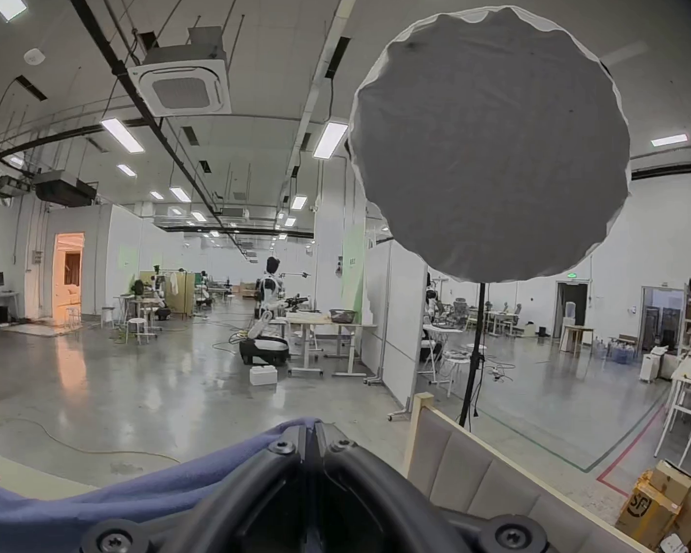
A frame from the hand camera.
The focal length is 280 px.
Give the pixel coordinates of a padded panel. x=503, y=499
